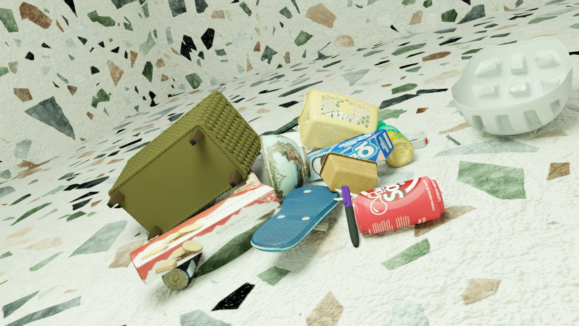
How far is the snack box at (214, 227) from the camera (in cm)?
75.0
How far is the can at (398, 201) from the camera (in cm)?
70.8
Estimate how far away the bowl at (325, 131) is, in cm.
119.9
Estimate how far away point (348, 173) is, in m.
0.815
